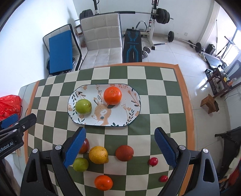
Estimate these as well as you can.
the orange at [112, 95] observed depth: 30.2cm
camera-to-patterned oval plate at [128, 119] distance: 31.0cm
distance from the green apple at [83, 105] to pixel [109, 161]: 21.3cm
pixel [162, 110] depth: 32.9cm
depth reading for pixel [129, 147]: 26.0cm
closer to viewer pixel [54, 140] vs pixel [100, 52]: pixel [54, 140]
